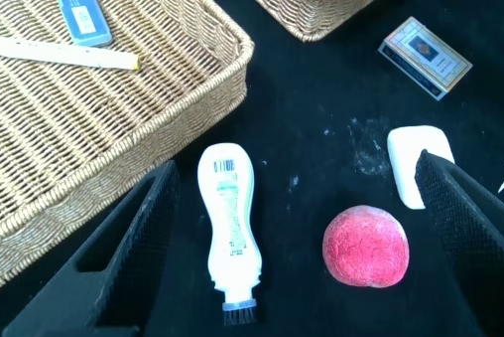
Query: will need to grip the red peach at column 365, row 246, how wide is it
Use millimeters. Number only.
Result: 67
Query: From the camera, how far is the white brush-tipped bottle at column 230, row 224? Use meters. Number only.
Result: 0.257
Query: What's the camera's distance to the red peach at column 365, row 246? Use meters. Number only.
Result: 0.238
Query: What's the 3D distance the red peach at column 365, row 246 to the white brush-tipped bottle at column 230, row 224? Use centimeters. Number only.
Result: 10.5
